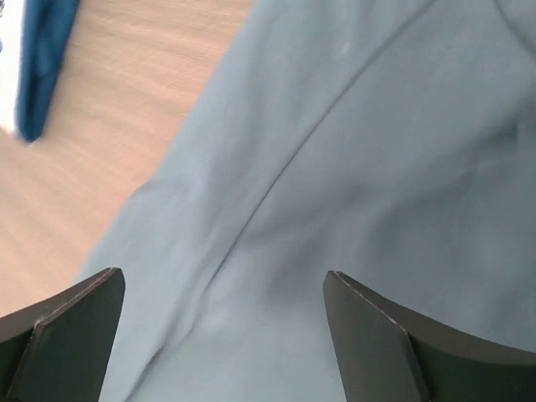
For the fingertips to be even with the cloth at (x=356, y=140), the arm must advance 8cm.
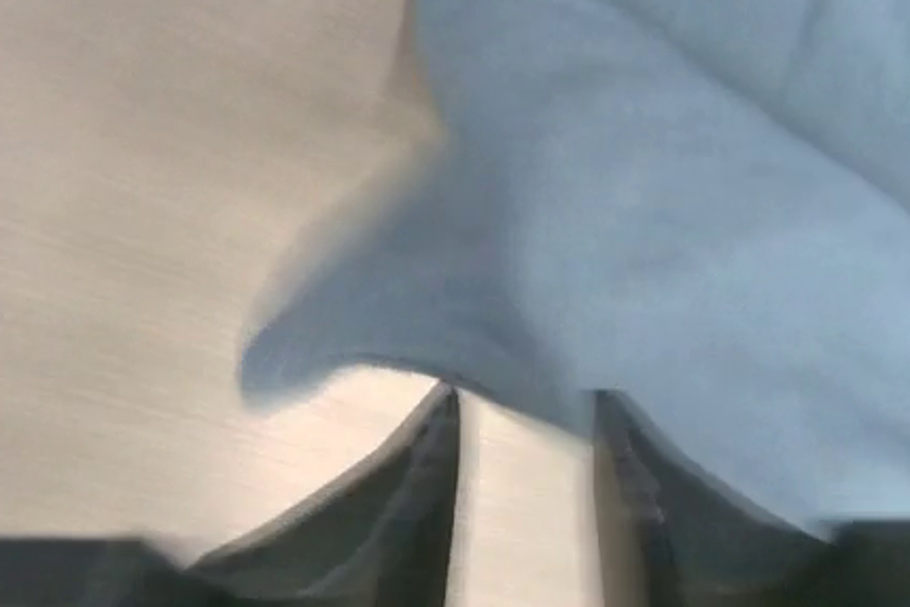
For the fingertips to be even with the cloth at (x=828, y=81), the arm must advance 16cm.
